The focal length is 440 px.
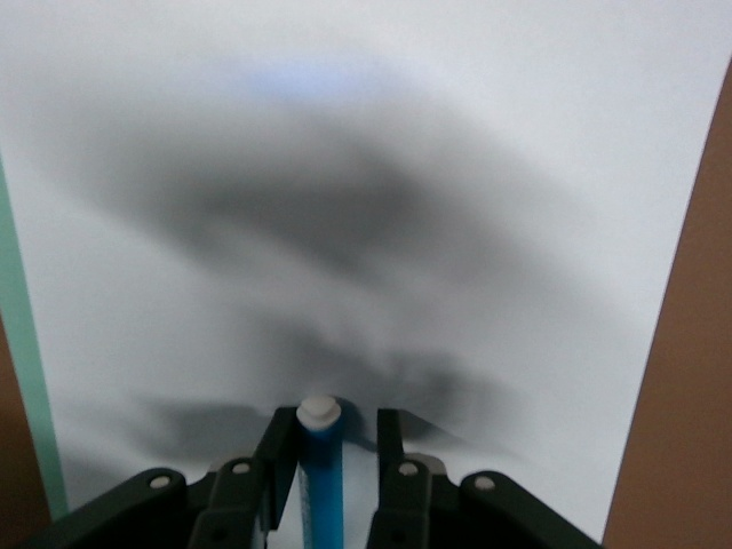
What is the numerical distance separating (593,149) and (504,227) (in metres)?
0.035

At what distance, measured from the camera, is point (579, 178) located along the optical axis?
5.44 inches

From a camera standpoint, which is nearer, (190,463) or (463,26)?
(463,26)

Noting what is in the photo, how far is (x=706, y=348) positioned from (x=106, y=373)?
0.214m

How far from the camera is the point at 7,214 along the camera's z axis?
0.136 metres

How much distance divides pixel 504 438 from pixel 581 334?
1.91 inches

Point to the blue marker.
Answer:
[319, 480]

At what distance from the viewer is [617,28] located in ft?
0.413

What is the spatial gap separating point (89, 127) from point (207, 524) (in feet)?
0.374

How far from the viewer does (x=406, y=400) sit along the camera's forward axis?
0.525 feet

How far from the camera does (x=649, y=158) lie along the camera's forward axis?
5.39 inches

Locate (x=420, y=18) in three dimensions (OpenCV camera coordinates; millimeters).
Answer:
(14, -72, 124)

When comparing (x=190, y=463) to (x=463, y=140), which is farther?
(x=190, y=463)

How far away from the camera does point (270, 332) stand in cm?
15.1

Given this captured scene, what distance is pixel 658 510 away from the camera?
181 mm

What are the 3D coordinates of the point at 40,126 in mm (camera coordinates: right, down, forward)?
(-97, -44, 129)

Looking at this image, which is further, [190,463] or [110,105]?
[190,463]

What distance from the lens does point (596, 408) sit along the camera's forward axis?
16.4cm
